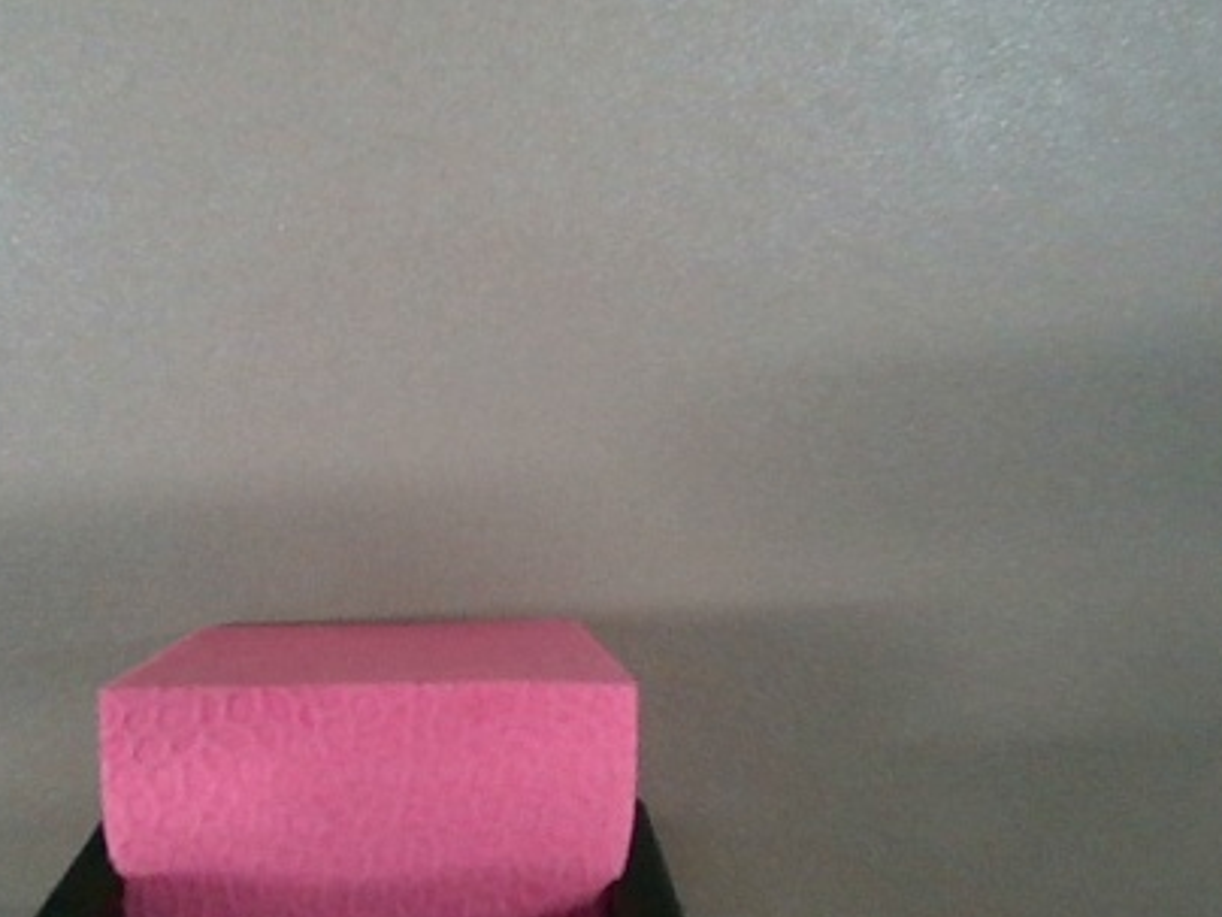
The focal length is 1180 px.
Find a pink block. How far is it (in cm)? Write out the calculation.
Pixel: (367, 824)
Opposite edges: (128, 889), (603, 889)
Apparent span = 603 − 128 = 475 px
True span ≈ 5.3 cm
Depth = focal length × true span ÷ apparent span = 1180 × 5.3 ÷ 475 = 13.2 cm
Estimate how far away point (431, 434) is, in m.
0.184
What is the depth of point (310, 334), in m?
0.184
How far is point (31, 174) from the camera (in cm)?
18.3
